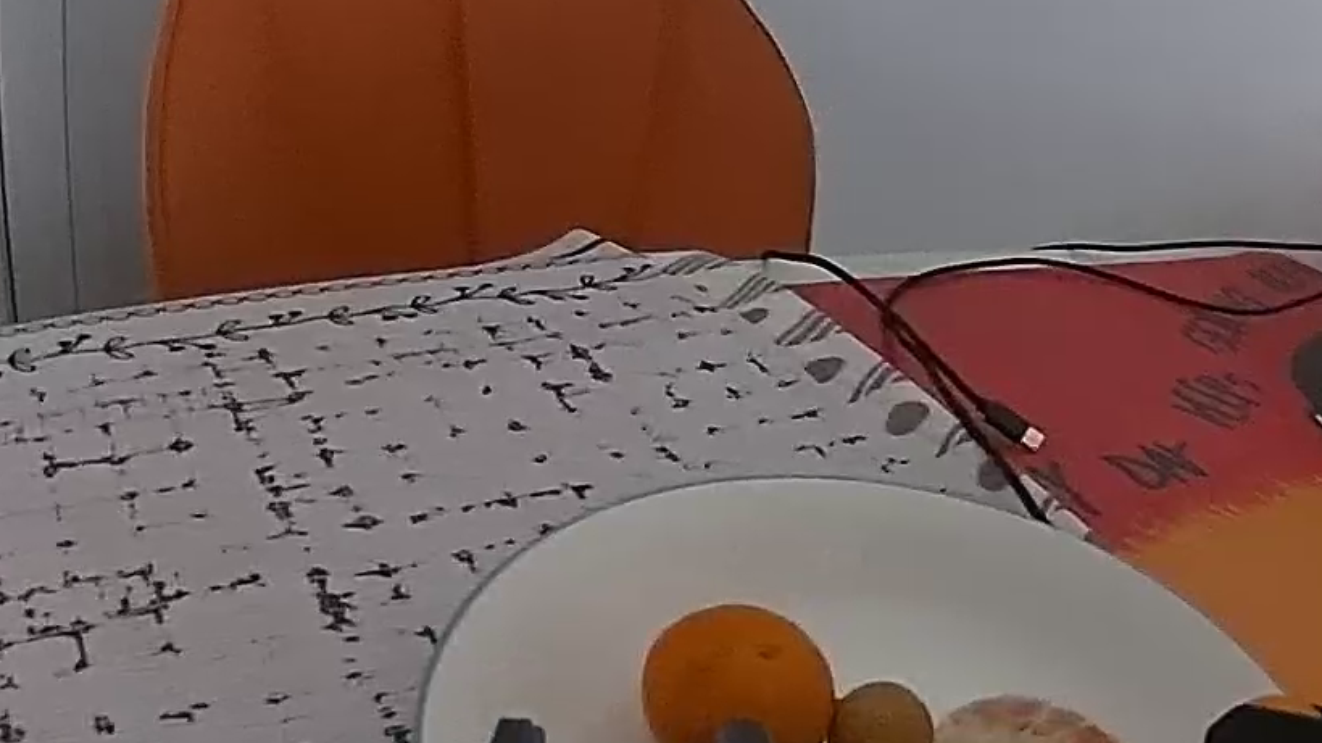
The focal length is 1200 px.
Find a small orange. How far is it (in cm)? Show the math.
Position in the image: (726, 664)
Endpoints: (642, 673), (834, 692)
Size in the image = sqrt((834 - 642)^2 + (692 - 673)^2) = 193 px
True size ≈ 4.3 cm
Depth = focal length * true size / size in the image = 1200 * 4.3 / 193 = 26.7 cm
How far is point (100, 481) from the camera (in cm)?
34.7
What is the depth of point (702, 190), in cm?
82.2
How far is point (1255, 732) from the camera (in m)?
0.165
